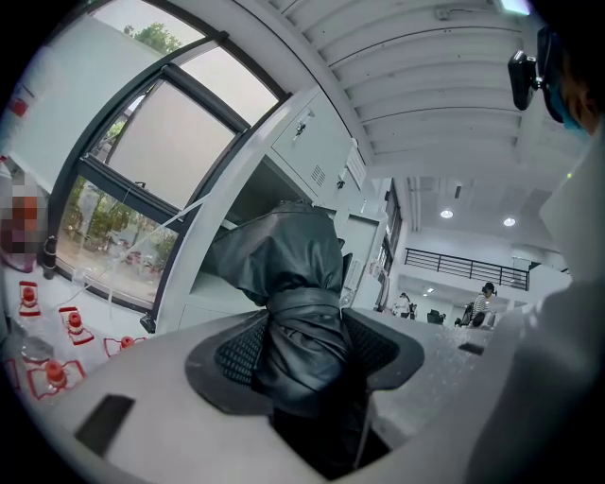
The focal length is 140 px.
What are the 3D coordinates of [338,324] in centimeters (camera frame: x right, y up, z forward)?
(2.3, -5.3, 8.2)

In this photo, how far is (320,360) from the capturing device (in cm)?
6.6

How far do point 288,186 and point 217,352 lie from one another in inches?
21.14

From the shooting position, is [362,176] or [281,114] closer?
[281,114]

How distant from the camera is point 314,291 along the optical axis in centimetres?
8.8

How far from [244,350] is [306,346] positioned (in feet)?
0.11

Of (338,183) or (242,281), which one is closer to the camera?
(242,281)

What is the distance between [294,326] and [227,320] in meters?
0.04

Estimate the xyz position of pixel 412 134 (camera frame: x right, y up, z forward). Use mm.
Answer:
(1197, 1170, 1115)

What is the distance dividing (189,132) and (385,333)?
1.32m

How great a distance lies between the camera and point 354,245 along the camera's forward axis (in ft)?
1.46

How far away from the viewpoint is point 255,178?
22.23 inches

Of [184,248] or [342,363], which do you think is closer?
[342,363]

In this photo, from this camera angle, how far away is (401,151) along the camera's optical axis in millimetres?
1393

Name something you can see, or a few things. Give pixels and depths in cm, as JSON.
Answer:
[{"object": "folded black umbrella", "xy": [296, 311], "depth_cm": 8.2}]

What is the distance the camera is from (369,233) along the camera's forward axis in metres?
0.44

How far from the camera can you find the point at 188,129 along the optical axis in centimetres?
67.9

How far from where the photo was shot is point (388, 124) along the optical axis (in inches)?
46.58
